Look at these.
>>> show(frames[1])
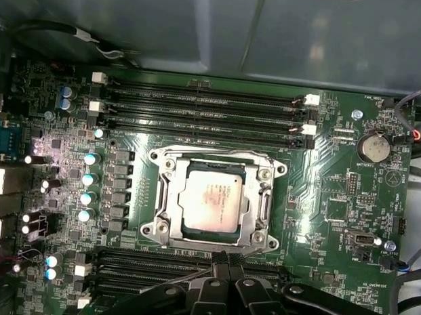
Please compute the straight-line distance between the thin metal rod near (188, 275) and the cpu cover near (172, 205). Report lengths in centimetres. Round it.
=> 5 centimeters or so.
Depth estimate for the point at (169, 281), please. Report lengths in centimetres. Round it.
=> Approximately 20 centimeters.
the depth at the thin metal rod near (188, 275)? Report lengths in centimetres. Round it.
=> 19 centimeters from the camera.
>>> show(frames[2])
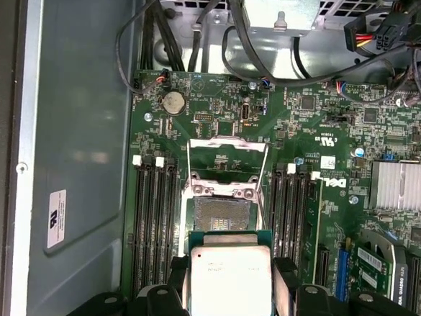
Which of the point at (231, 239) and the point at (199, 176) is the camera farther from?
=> The point at (199, 176), I'd say.
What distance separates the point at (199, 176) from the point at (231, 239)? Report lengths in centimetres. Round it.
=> ~12 centimeters
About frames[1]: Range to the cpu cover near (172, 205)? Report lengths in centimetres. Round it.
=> About 19 centimeters from the camera.
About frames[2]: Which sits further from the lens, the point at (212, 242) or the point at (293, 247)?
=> The point at (293, 247) is farther.
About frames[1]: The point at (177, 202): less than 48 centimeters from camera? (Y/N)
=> Y
